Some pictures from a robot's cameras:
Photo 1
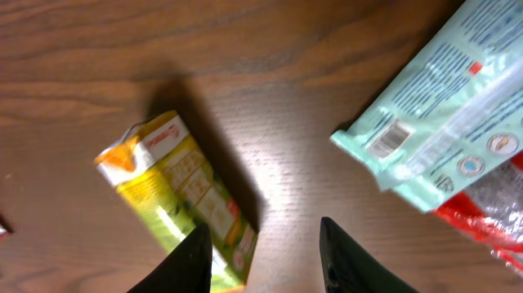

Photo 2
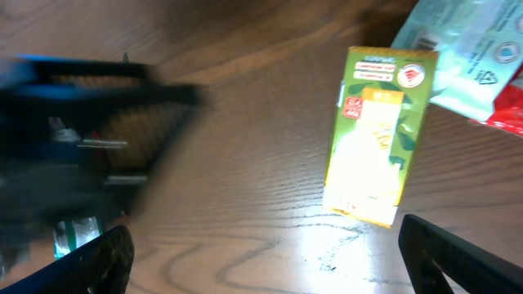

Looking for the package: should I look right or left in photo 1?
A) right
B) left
B
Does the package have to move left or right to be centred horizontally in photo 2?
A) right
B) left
B
